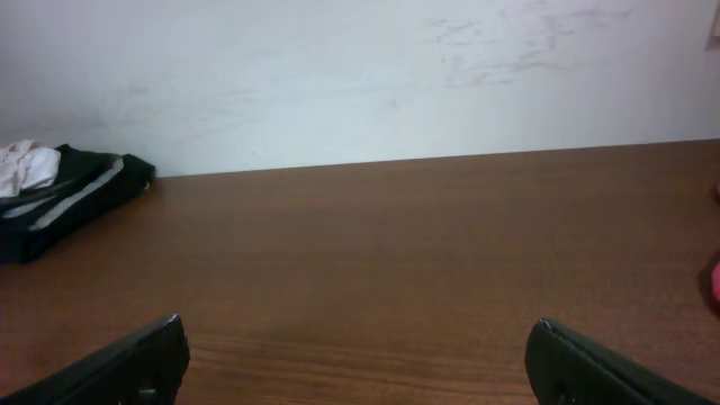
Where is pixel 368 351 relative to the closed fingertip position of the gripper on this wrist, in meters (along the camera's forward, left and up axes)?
(0.198, -0.010, -0.086)

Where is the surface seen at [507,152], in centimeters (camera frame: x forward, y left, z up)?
(59.9, -24.9, 8.0)

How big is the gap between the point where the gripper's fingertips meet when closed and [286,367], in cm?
22.7

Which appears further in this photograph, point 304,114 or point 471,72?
point 304,114

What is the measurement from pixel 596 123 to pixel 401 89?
0.30 meters

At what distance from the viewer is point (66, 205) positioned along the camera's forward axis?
0.56 meters

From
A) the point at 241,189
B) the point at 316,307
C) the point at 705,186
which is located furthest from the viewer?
the point at 241,189

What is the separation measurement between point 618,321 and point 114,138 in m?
0.85

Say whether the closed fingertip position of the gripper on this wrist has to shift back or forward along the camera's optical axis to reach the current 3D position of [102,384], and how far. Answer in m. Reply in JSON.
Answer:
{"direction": "back", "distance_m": 0.031}

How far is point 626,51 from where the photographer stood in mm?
499

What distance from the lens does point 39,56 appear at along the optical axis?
0.67 meters

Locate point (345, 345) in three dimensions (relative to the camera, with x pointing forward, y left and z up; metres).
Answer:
(0.300, 0.009, -0.119)

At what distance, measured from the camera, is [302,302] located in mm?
353

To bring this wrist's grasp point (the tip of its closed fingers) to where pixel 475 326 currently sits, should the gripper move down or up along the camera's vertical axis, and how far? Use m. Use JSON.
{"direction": "down", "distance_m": 0.068}

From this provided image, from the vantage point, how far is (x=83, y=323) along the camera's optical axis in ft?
1.22

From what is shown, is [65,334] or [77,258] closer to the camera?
[65,334]

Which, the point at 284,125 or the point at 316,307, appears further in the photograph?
the point at 284,125

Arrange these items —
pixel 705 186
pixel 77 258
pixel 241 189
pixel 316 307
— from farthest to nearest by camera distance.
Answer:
pixel 241 189, pixel 77 258, pixel 705 186, pixel 316 307

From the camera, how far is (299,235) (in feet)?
1.50

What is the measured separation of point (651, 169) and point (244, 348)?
53.1 cm

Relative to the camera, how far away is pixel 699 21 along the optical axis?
469 millimetres

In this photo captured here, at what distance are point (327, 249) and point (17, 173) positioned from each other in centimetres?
53.7

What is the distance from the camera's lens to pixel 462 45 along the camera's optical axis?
534mm

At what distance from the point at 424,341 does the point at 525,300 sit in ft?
0.32

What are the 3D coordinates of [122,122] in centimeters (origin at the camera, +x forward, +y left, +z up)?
(70.5, 45.7, 15.4)

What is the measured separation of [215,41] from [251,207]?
28.6 centimetres

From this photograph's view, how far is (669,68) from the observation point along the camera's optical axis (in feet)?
1.64
